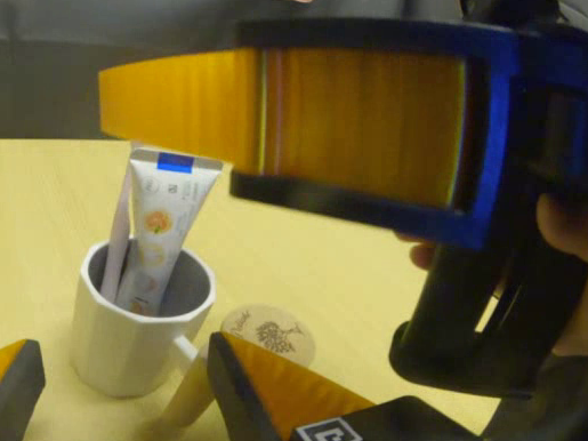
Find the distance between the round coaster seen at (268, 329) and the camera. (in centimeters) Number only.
37.0
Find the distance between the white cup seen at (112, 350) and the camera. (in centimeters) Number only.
19.1
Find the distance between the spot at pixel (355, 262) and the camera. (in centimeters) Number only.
57.5
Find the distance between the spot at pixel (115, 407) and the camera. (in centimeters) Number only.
22.0
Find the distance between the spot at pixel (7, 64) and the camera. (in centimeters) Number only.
43.0
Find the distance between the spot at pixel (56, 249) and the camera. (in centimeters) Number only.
32.3
